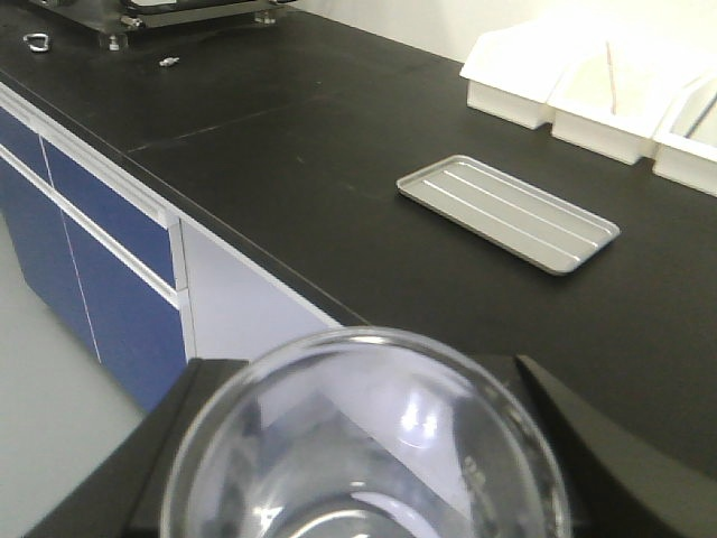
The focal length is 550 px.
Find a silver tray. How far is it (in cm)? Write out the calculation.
Position in the image: (546, 230)
Edges: (416, 171), (593, 253)
Span in pixels = sqrt((593 - 416)^2 + (253 - 171)^2) = 195 px
Physical span ≈ 23.9 cm
Distance from the camera = focal length * physical span / span in pixels = 550 * 23.9 / 195 = 67.4 cm
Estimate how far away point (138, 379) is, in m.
1.137
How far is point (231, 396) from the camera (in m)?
0.097
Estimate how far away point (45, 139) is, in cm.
93.6
